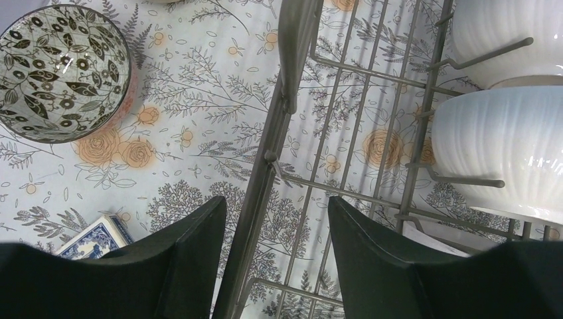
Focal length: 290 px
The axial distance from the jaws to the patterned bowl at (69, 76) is 15.7 cm.
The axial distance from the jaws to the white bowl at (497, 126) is 3.1 cm.
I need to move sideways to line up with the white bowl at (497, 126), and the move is 11.8 cm to the right.
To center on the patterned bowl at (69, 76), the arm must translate left.
